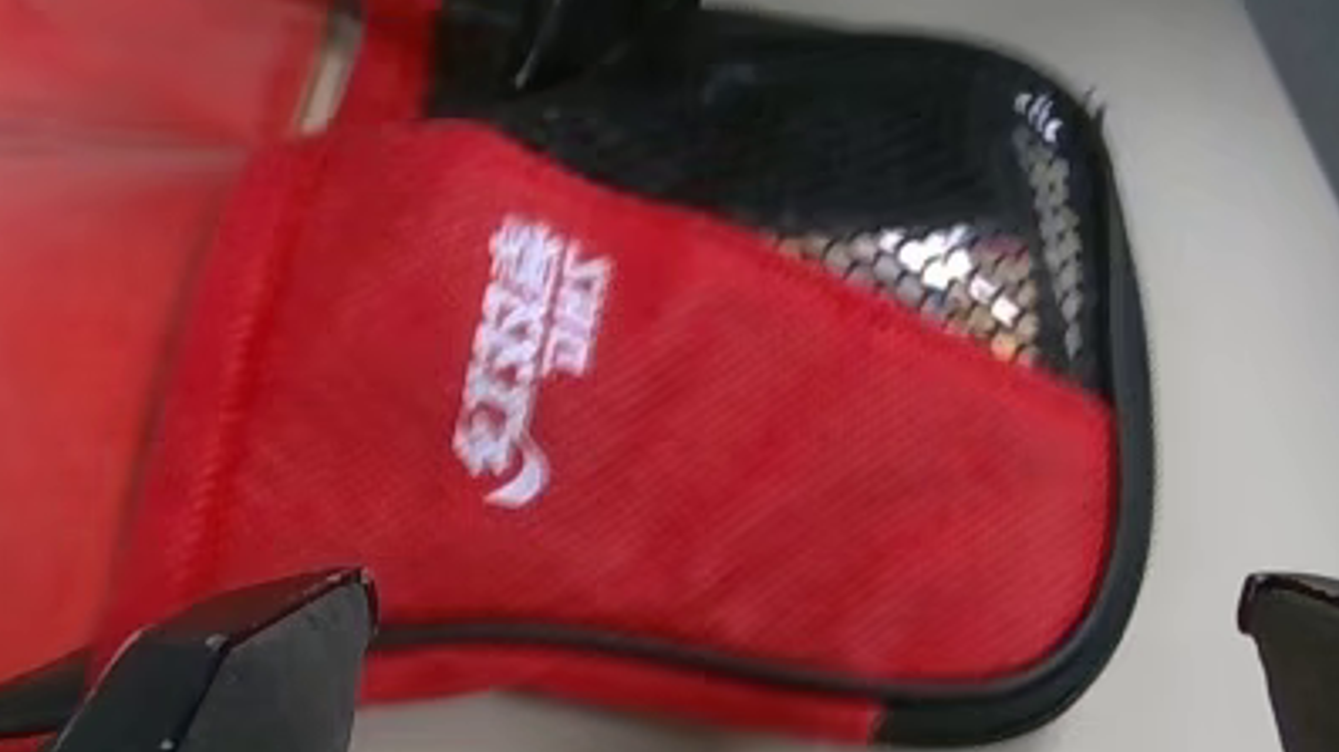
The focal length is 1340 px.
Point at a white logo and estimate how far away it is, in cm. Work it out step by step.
Pixel: (527, 359)
Edges: (471, 355), (580, 376)
Size in the image = √((580 - 471)² + (376 - 355)²) = 111 px
True size ≈ 1.4 cm
Depth = focal length × true size / size in the image = 1340 × 1.4 / 111 = 16.9 cm
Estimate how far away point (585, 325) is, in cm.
17.5
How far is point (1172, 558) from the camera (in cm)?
19.2
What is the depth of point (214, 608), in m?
0.09
